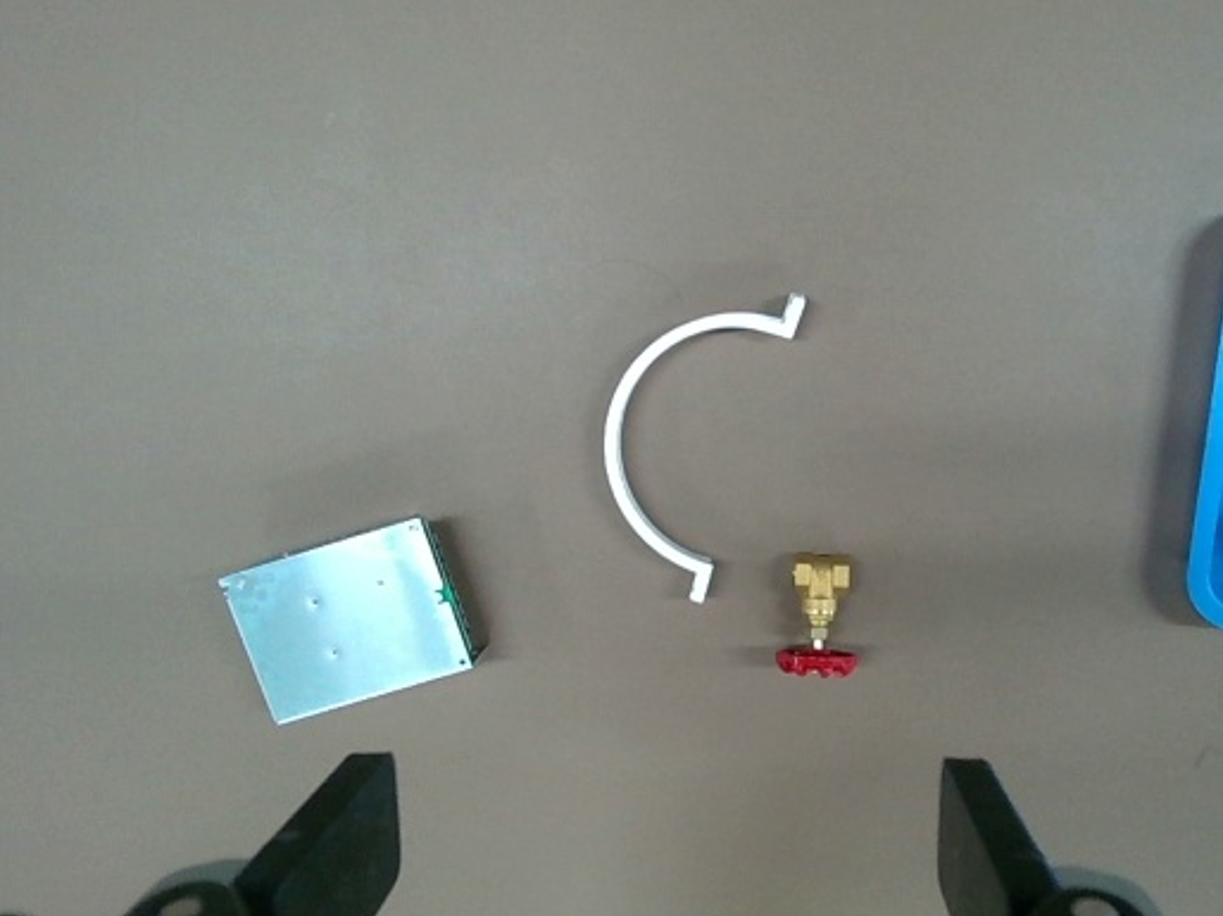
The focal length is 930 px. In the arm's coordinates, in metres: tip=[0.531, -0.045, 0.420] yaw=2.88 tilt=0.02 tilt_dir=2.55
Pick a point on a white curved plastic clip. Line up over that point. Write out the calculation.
White curved plastic clip: at (736, 320)
Where the gripper would land: (697, 494)
Gap right in the picture ≈ 0.026 m
Gap up in the picture ≈ 0.107 m
Picture right, in the arm's axes = (cos(yaw), sin(yaw)) = (cos(2.88), sin(2.88)) = (-0.966, 0.259)
Picture up, in the arm's axes = (-sin(yaw), cos(yaw)) = (-0.259, -0.966)
Move = gap right × picture right + gap up × picture up = 0.026 × (-0.966, 0.259) + 0.107 × (-0.259, -0.966) = (-0.053, -0.097) m
New position = tip + move = (0.531, -0.045) + (-0.053, -0.097) = (0.478, -0.142) m
Length of the move = √((-0.053)² + (-0.097)²) = 0.111 m
Already lined up (within 0.02 m)? 0.111 ≥ 0.02, so no
